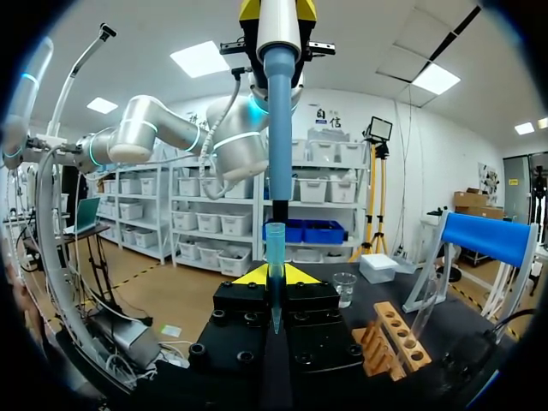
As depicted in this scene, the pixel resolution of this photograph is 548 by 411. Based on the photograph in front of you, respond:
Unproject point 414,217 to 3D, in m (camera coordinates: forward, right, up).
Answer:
(2.192, 2.112, -0.272)

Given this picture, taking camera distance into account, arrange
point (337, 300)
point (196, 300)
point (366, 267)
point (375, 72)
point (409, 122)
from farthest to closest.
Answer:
point (409, 122)
point (375, 72)
point (196, 300)
point (366, 267)
point (337, 300)

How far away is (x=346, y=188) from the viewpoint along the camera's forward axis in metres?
1.733

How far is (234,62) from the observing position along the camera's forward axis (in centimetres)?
173.4

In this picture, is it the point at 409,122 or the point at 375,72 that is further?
the point at 409,122

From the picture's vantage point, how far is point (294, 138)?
7.737 ft

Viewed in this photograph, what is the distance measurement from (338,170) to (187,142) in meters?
1.935

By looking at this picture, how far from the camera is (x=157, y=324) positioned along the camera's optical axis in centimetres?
93.6

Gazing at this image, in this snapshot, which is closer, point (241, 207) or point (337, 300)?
point (337, 300)

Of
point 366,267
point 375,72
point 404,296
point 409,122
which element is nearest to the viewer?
point 404,296

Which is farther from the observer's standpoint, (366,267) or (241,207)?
(241,207)

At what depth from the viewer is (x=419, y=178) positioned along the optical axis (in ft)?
7.114

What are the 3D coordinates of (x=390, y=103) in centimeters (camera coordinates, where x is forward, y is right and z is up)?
(217.4, 179.6, 155.5)

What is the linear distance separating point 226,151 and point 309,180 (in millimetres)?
1457

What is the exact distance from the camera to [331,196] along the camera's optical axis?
1.786 m

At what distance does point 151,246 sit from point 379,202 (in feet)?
11.518

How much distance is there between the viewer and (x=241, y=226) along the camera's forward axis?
1.952 meters

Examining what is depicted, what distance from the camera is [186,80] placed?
198.6cm

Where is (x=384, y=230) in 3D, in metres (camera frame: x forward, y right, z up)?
(2.244, 1.520, -0.436)

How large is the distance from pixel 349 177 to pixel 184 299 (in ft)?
6.523

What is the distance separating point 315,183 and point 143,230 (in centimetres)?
273.9

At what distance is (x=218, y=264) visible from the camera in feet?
6.443

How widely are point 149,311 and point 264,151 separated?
1.692 m
